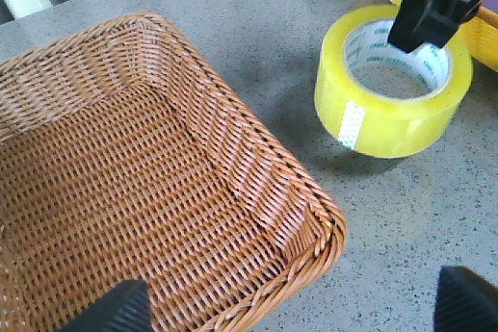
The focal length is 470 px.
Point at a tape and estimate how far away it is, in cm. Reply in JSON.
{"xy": [376, 124], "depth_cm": 32.0}
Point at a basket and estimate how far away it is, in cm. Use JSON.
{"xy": [138, 172], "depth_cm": 40.3}
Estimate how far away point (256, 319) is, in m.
0.260
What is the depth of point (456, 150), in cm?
40.8
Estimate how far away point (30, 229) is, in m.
0.374
